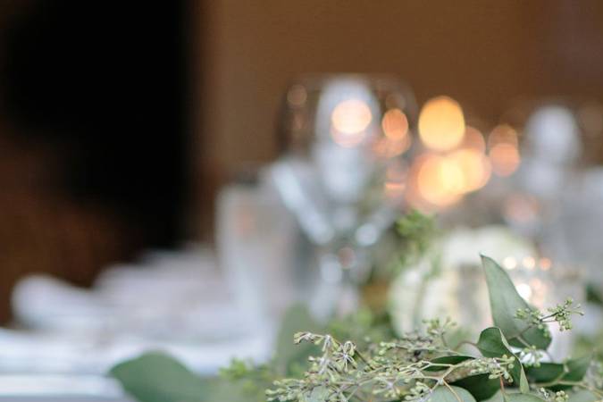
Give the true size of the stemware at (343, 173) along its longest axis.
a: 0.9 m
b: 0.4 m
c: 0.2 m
c
